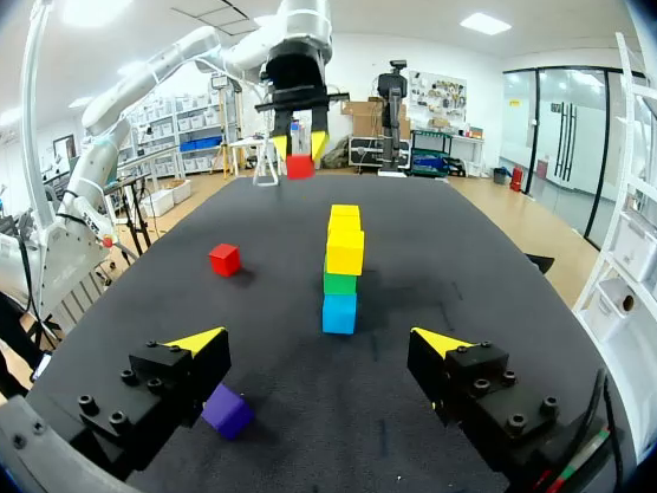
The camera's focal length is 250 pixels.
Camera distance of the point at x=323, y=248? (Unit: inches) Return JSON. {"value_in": 14.7}
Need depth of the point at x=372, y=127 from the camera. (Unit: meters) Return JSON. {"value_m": 3.669}
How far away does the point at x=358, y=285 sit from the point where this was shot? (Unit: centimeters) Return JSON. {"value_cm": 29.8}
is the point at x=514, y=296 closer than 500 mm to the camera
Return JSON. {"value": true}
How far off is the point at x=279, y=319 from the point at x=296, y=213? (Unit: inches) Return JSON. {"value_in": 11.0}
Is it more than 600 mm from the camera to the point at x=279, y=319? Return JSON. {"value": false}
